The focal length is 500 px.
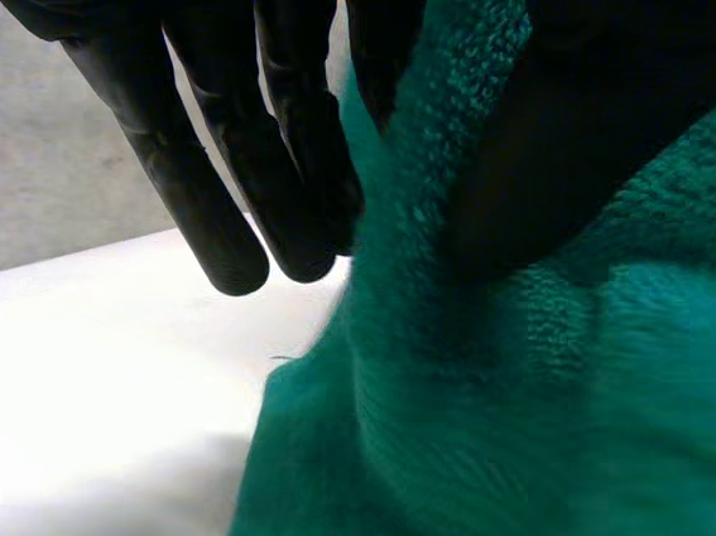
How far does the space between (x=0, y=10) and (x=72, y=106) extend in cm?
11.3

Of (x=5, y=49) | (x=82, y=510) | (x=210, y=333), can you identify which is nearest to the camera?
(x=82, y=510)

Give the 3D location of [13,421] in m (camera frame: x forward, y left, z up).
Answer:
(0.283, 0.198, -0.089)

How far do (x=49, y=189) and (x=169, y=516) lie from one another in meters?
0.525

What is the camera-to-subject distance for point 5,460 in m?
0.252

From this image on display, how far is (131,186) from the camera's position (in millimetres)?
710

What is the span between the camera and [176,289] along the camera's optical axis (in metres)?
0.501

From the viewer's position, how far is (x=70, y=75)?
0.625m

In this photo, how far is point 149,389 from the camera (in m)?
0.321

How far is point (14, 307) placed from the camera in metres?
0.453

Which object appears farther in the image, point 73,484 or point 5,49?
point 5,49

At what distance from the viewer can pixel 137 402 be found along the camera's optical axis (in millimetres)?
305

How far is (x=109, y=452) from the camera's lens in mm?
262

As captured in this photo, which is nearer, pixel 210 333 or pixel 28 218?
pixel 210 333

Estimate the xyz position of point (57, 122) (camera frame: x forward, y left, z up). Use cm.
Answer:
(61.3, 36.6, 17.7)

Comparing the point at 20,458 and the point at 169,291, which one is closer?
the point at 20,458

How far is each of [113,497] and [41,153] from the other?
0.512 m

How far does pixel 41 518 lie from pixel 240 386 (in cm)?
12.9

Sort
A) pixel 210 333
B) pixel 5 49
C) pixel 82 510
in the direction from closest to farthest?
pixel 82 510 < pixel 210 333 < pixel 5 49

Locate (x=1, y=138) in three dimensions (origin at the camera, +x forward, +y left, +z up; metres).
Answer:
(0.560, 0.396, 0.145)

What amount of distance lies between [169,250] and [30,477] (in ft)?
1.417

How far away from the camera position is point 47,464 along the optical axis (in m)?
0.251

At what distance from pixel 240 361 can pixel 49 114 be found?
455mm
